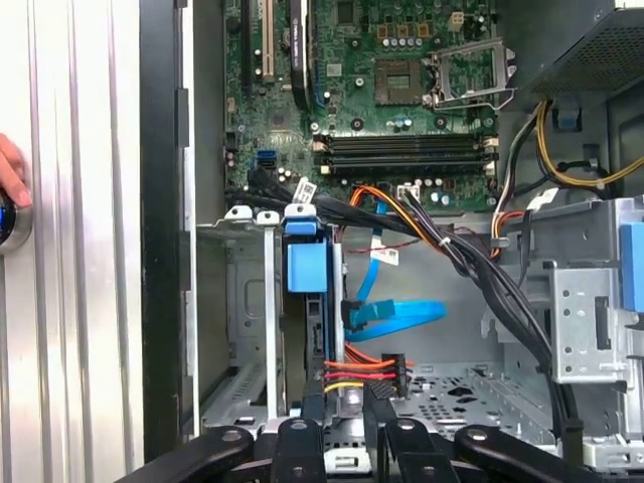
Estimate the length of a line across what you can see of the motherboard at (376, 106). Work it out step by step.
Real size ≈ 24.1 cm
Endpoints: (226, 106), (491, 106)
Apparent size = 491 − 226 = 265 px
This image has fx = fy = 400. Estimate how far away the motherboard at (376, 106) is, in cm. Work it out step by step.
Depth = focal length × real size / apparent size = 400 × 24.1 / 265 = 36.4 cm
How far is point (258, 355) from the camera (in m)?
0.38
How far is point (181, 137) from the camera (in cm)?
21.4
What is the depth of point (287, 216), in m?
0.22
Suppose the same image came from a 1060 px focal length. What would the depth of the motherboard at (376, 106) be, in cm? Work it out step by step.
Depth = focal length × real size / apparent size = 1060 × 24.1 / 265 = 96.4 cm
